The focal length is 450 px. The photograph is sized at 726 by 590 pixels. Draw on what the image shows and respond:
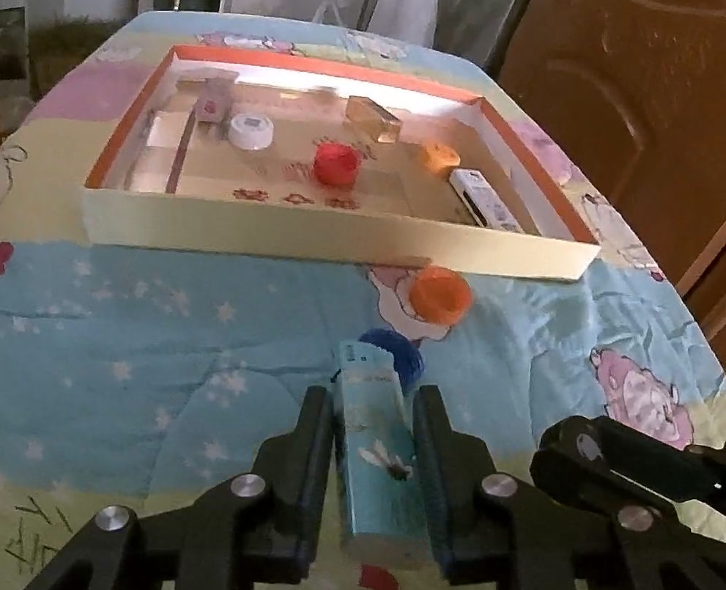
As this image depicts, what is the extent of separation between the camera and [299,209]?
20.4 cm

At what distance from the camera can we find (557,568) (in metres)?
0.055

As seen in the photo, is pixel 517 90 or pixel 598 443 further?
pixel 517 90

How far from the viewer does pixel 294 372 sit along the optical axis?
0.599ft

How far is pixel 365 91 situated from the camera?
1.258ft

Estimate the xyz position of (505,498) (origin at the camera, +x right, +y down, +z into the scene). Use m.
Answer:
(0.026, 0.037, 0.073)

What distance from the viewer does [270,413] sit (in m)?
0.167

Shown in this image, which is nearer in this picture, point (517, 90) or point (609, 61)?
point (609, 61)

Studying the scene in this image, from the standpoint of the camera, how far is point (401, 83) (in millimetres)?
384

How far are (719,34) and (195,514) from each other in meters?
0.805

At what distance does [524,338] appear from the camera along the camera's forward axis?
22.9 centimetres

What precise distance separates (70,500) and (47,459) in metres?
0.018

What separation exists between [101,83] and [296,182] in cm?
22.3

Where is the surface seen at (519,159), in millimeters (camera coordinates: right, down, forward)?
(130, -112, 345)

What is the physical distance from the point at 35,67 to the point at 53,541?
1.997 m

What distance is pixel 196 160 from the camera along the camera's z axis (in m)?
0.257

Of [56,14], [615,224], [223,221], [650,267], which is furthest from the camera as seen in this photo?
[56,14]

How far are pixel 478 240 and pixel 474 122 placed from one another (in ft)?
0.727

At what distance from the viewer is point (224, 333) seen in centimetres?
18.6

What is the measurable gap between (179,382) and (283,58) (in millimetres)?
303

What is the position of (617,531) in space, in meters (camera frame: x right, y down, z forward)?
(0.043, 0.041, 0.060)

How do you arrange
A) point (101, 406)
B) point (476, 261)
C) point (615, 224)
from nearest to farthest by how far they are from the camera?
point (101, 406) < point (476, 261) < point (615, 224)

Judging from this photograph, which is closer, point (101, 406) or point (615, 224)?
point (101, 406)
